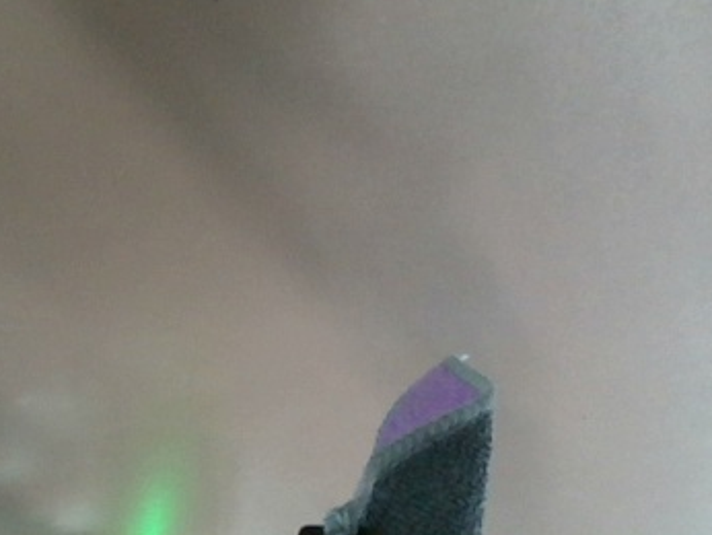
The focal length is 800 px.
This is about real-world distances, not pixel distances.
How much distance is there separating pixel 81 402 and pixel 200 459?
0.405 feet

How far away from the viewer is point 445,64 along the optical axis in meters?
0.41

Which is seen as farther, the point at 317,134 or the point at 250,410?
the point at 250,410

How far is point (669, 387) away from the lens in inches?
24.28

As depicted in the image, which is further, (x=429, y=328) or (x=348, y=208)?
(x=429, y=328)

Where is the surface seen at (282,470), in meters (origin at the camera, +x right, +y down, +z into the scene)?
(-0.067, 0.186, 0.728)

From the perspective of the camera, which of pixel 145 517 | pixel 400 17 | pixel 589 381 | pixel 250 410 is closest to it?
pixel 400 17

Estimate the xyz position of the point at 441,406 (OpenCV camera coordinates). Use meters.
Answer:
(0.022, 0.035, 0.201)

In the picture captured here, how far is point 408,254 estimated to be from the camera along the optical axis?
0.51 m

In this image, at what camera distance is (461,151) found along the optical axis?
17.73 inches

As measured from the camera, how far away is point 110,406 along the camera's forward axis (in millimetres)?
657

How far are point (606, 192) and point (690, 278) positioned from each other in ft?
0.34

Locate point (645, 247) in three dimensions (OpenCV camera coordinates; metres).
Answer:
(0.184, -0.012, 0.501)

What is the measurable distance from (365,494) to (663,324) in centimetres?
44.8

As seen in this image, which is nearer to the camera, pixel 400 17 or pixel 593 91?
pixel 400 17

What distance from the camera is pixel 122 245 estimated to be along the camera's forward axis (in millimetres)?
517

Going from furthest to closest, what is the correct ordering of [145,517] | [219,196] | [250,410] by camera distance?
[145,517]
[250,410]
[219,196]

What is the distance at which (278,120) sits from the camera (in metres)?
0.44

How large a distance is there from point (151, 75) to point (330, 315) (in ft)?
0.70

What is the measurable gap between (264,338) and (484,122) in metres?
0.24

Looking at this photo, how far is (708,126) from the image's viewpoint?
0.43 meters

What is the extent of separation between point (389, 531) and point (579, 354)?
0.45 metres

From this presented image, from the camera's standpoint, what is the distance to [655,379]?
0.61 meters
